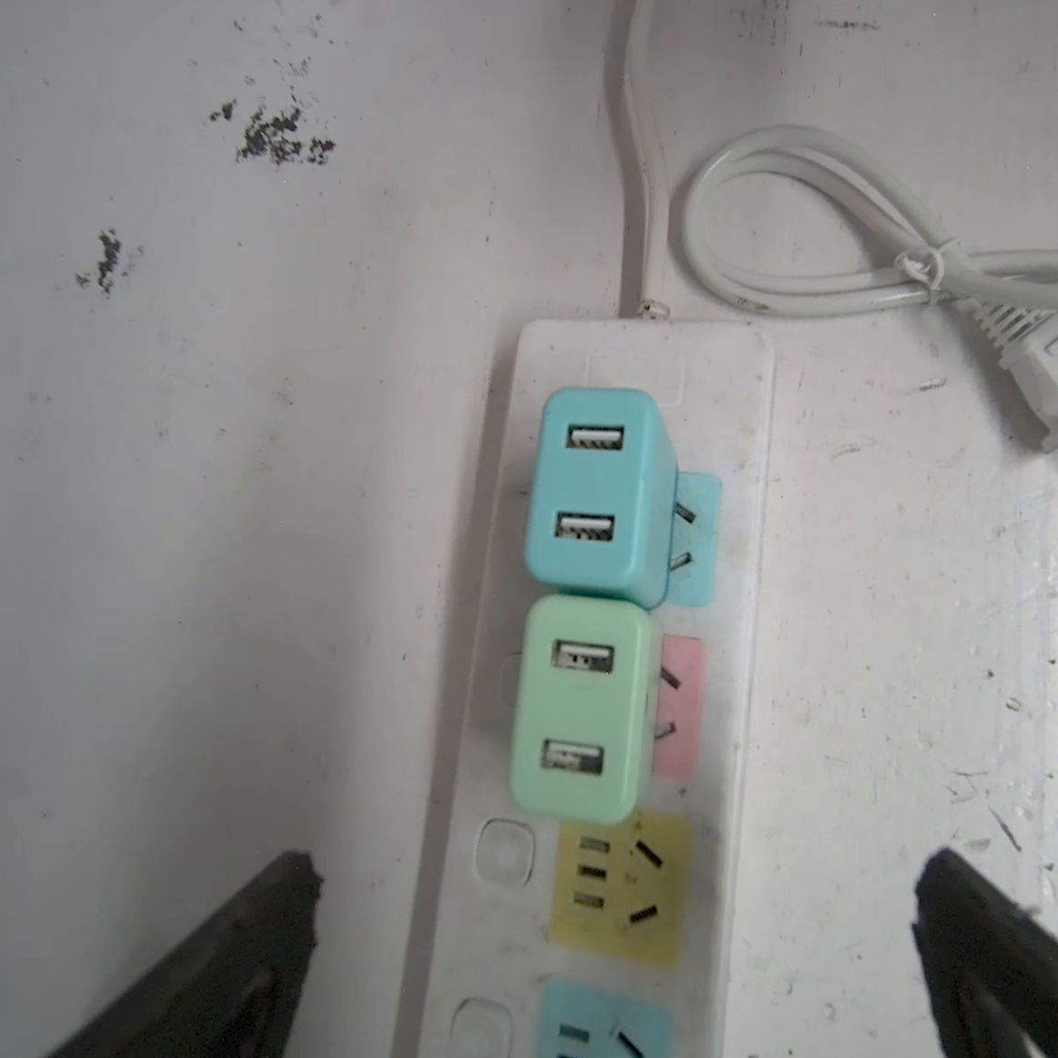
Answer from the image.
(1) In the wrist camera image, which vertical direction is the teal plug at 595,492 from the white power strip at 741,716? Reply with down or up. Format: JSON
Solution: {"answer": "up"}
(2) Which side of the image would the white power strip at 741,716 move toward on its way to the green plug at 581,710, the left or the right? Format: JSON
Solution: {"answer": "left"}
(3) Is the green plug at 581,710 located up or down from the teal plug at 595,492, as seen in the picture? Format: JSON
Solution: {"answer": "down"}
